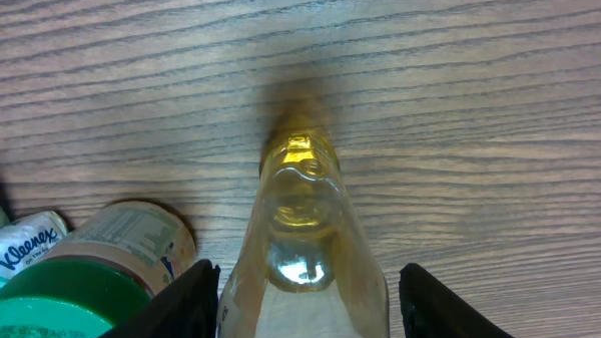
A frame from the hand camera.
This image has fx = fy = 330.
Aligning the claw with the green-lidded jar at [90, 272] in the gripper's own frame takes 0.091 m left and 0.024 m down.
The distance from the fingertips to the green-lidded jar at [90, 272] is 0.098 m.
